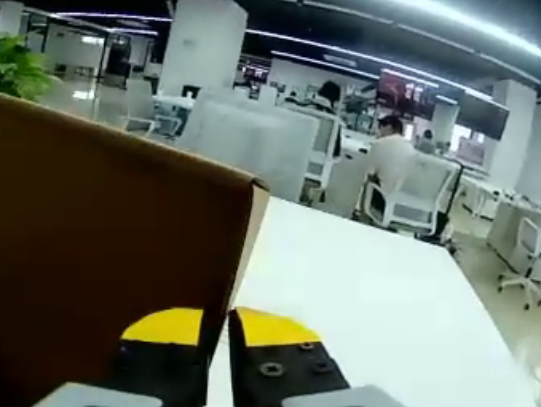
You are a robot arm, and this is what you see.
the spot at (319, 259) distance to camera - 64.9cm
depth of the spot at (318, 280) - 57.1cm
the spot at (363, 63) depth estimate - 499.5cm
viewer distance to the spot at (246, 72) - 499.3cm
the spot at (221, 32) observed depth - 464.5cm
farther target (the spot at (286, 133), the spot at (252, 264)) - the spot at (286, 133)
